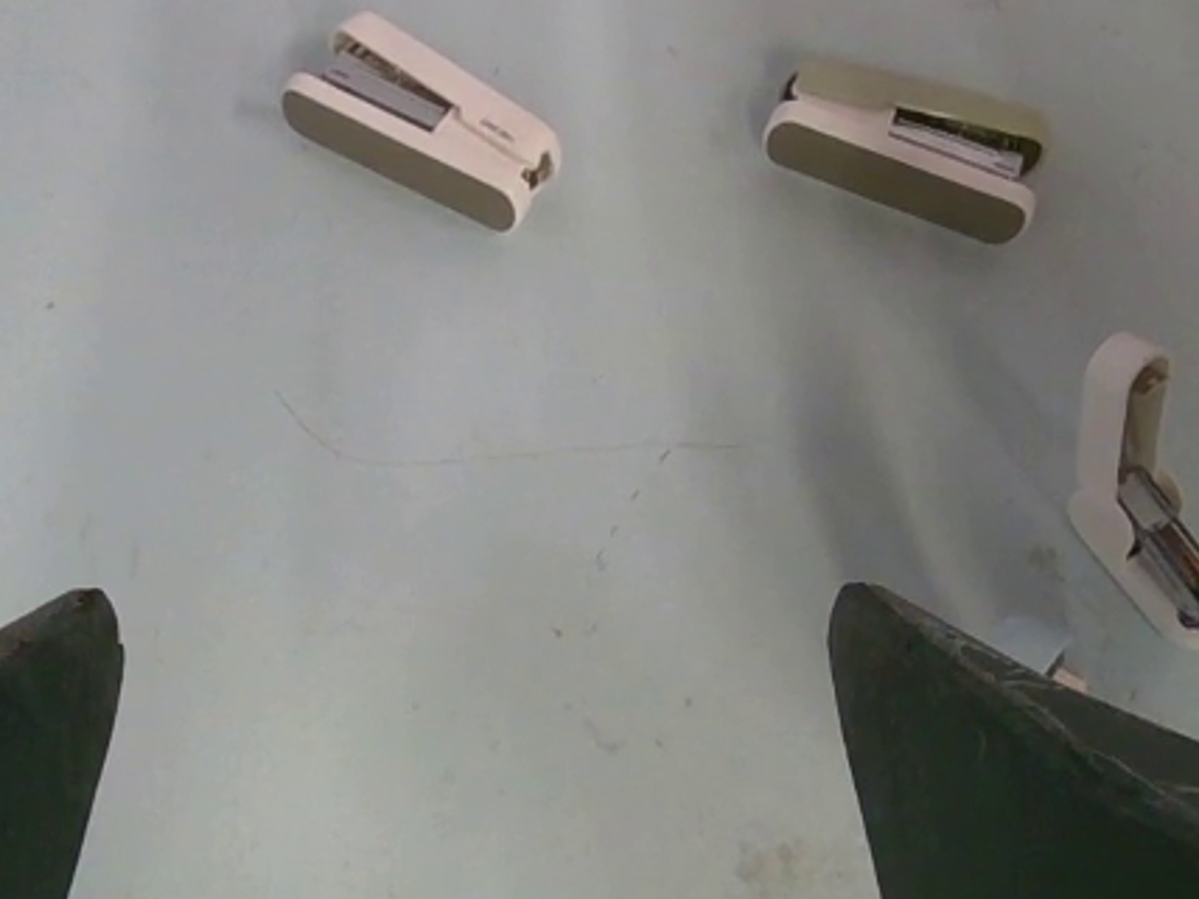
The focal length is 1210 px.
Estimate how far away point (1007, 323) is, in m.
0.457
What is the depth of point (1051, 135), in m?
0.493
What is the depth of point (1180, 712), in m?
0.400
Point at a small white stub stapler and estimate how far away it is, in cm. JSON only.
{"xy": [399, 110], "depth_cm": 45.3}
